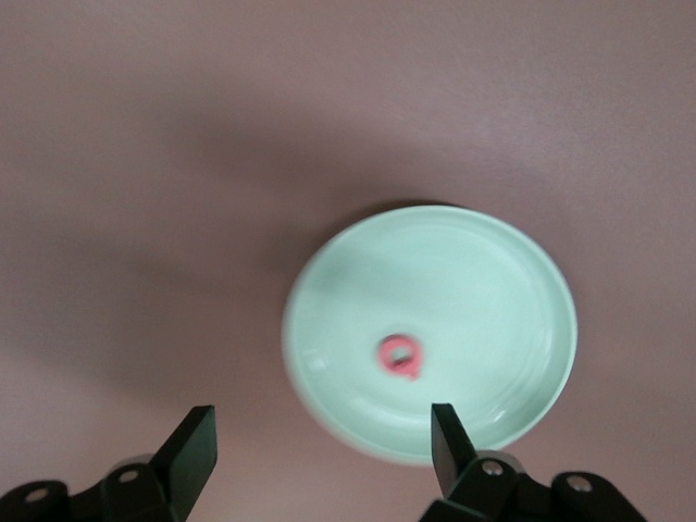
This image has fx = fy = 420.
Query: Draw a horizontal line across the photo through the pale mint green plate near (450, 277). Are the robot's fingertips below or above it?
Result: below
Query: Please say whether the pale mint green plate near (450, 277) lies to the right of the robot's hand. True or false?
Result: true
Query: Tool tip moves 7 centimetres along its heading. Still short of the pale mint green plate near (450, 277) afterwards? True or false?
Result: true
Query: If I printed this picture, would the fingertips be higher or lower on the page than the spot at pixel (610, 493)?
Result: higher
